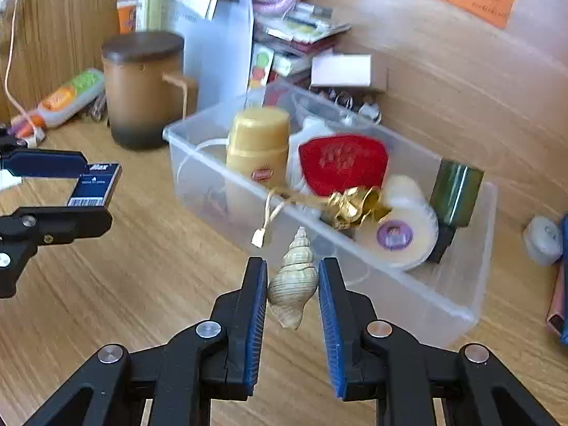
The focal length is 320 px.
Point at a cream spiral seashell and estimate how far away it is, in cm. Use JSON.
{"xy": [293, 281], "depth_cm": 11.5}
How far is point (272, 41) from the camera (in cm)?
31.7
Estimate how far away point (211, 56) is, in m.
0.351
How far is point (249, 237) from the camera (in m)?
0.238
